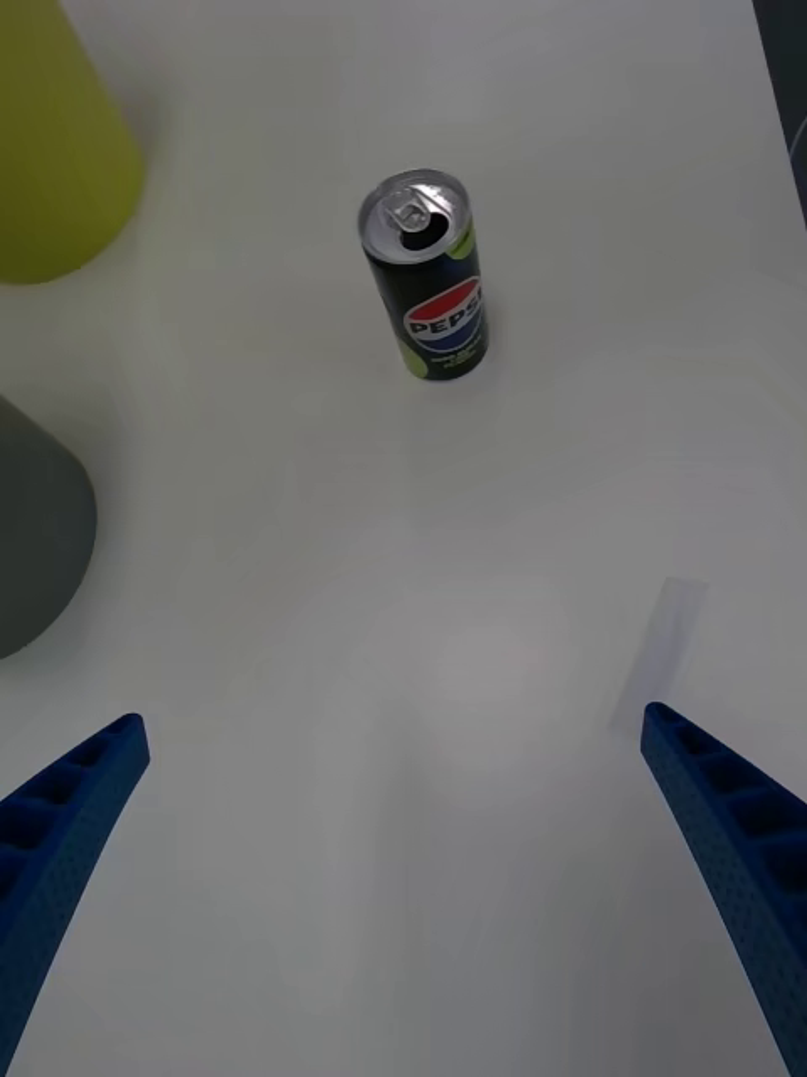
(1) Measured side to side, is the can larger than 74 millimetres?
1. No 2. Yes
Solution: 1
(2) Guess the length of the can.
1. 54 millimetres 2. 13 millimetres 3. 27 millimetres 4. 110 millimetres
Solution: 4
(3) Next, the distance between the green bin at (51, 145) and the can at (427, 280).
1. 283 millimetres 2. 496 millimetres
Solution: 1
